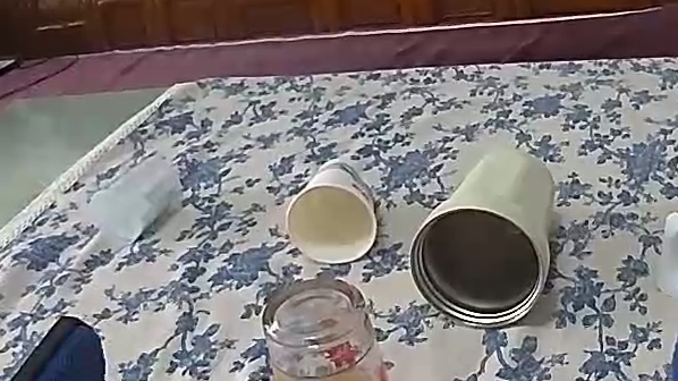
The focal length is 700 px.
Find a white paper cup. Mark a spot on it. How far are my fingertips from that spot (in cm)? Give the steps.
Where the fingertips would meet: at (392, 324), depth ≈ 12.9 cm
White paper cup: at (331, 219), depth ≈ 55.6 cm
Ahead = object depth − fingertip depth = 55.6 − 12.9 = 42.7 cm
Right of the fingertips ≈ -4.5 cm
Down from the fingertips ≈ 3.4 cm
Distance = √(ahead² + right² + down²) = √(42.7² + (-4.5)² + 3.4²) = 43.1 cm
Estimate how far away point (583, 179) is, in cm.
62.6
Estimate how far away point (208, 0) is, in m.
1.738
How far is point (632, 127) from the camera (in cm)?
70.6
